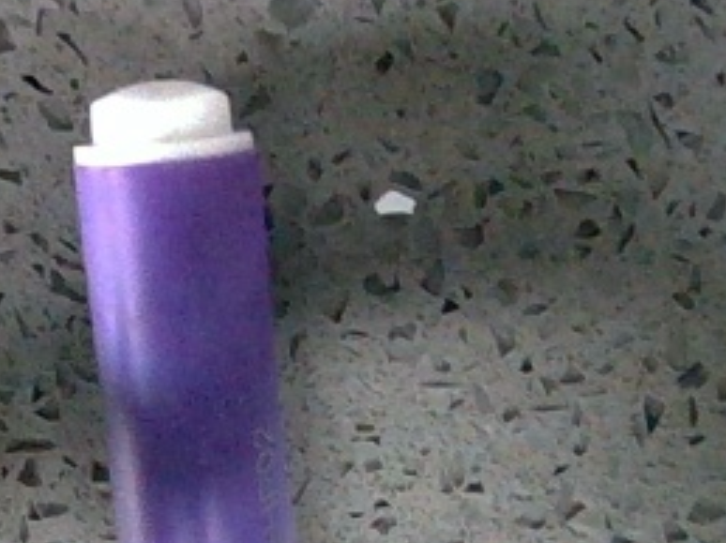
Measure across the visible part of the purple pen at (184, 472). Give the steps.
Actual span ≈ 1.5 cm
Opposite edges: (114, 479), (285, 463)
Span in pixels = √((285 − 114)² + (479 − 463)²) = 172 px
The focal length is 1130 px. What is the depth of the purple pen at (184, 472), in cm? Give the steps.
Depth = focal length × actual span / span in pixels = 1130 × 1.5 / 172 = 9.9 cm
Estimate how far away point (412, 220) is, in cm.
10.4
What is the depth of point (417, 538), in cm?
10.6
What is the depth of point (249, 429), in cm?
9.5
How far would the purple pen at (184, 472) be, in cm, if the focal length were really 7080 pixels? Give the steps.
Depth = focal length × actual span / span in pixels = 7080 × 1.5 / 172 = 61.7 cm
